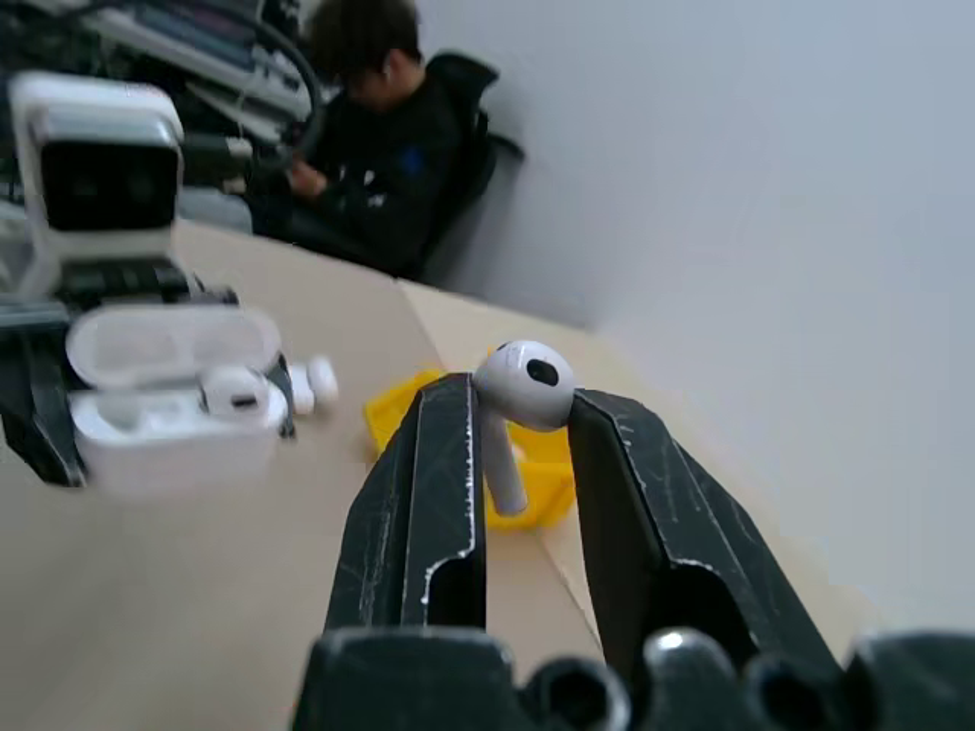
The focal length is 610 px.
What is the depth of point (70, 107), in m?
0.175
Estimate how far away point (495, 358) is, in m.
0.100
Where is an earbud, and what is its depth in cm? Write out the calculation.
Location: (235, 392)
Edges: (201, 392), (268, 392)
Span in pixels = 268 - 201 = 67 px
Actual span ≈ 1.7 cm
Distance = focal length · actual span / span in pixels = 610 · 1.7 / 67 = 15.5 cm
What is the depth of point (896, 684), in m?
0.043
